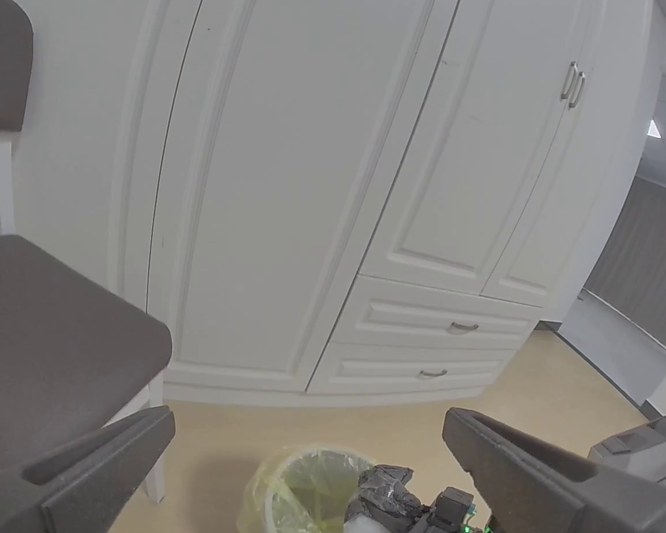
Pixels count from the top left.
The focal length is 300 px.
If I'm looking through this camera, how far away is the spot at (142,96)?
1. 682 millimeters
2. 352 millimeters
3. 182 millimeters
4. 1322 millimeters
2.
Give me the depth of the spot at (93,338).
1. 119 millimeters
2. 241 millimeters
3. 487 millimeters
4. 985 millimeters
2.
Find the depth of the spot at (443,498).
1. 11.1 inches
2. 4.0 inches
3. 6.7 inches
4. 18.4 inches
1.
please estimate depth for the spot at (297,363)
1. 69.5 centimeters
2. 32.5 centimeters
1.
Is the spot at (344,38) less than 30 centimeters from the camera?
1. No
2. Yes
1.
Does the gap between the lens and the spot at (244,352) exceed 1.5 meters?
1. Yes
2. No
2.
